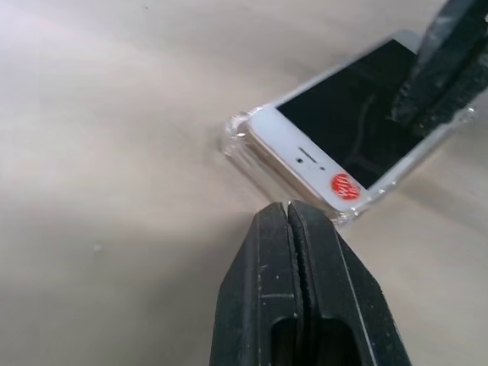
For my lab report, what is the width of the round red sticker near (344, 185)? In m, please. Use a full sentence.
The round red sticker near (344, 185) has a width of 0.011 metres.

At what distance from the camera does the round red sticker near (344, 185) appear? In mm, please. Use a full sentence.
From the viewpoint of this photo, the round red sticker near (344, 185) is 118 millimetres away.

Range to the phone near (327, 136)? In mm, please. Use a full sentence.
Looking through the camera, the phone near (327, 136) is about 126 millimetres away.

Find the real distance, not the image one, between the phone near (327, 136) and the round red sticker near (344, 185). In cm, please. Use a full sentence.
Between the phone near (327, 136) and the round red sticker near (344, 185), the distance is 2.1 centimetres.

